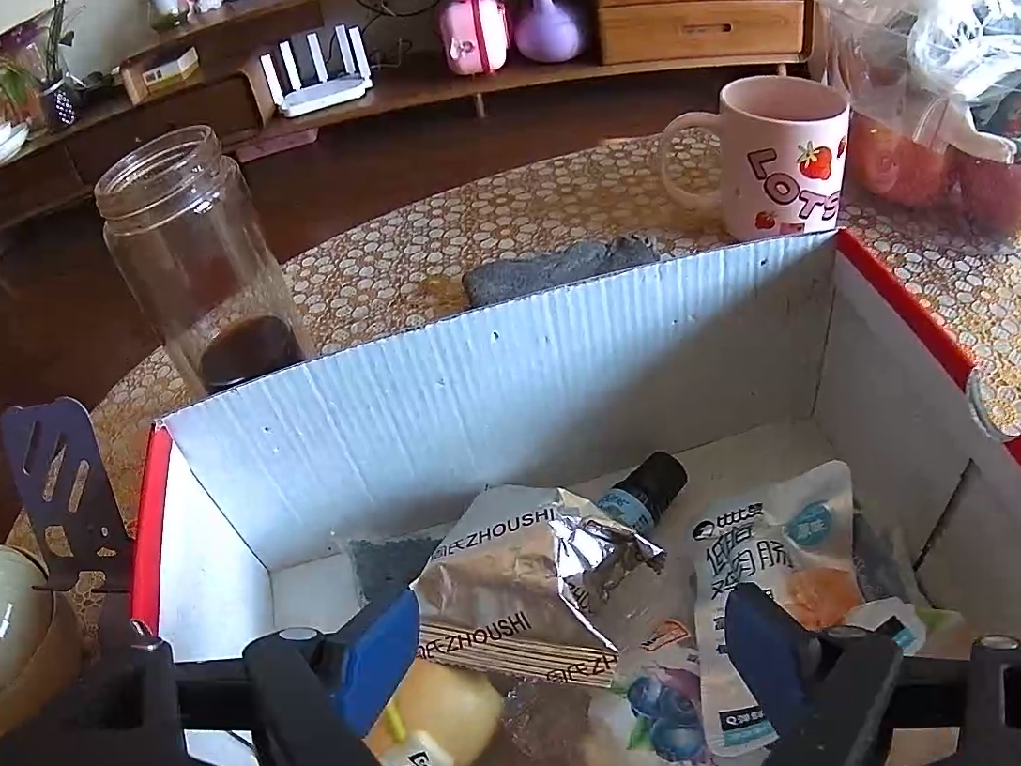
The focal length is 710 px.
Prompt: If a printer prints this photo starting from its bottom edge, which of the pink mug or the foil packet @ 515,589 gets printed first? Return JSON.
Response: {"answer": "the foil packet"}

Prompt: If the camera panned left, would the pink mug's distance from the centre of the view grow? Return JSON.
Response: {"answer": "yes"}

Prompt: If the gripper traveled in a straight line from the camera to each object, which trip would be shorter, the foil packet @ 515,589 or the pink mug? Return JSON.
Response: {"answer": "the foil packet"}

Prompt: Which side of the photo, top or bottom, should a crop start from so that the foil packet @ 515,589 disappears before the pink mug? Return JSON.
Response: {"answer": "bottom"}

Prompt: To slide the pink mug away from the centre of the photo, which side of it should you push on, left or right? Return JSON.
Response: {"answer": "left"}

